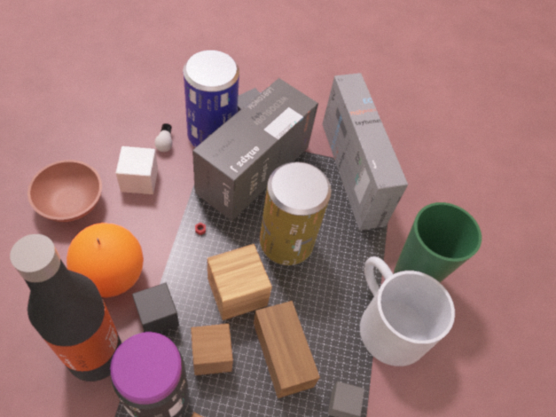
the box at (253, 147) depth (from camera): 62.5cm
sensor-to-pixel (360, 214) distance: 67.1cm
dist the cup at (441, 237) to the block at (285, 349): 21.9cm
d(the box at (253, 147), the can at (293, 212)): 11.7cm
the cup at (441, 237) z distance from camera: 62.0cm
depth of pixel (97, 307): 45.1cm
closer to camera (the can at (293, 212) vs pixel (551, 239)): The can at (293, 212)
